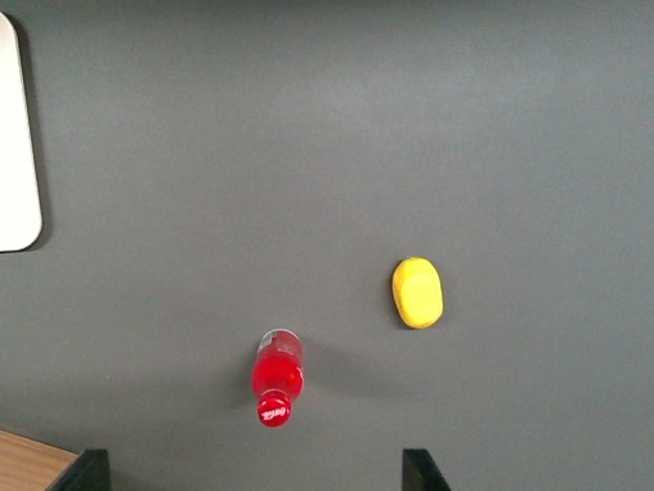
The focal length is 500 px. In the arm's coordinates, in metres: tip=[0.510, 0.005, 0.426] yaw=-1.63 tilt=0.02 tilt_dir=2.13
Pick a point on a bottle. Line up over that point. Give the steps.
Bottle: at (277, 378)
Where the gripper would land: (280, 282)
Offset right in the image ≈ -0.003 m
Offset up in the image ≈ -0.073 m
Image right, in the arm's axes = (cos(yaw), sin(yaw)) = (cos(-1.63), sin(-1.63)) = (-0.059, -0.998)
Image up, in the arm's axes = (-sin(yaw), cos(yaw)) = (0.998, -0.059)
Move = offset right × image right + offset up × image up = -0.003 × (-0.059, -0.998) + (-0.073) × (0.998, -0.059) = (-0.073, 0.007) m
Target = tip + move = (0.510, 0.005) + (-0.073, 0.007) = (0.437, 0.012) m
Distance to move = √((-0.073)² + 0.007²) = 0.073 m
Lined up before moving (within 0.02 m)? 0.073 ≥ 0.02, so no
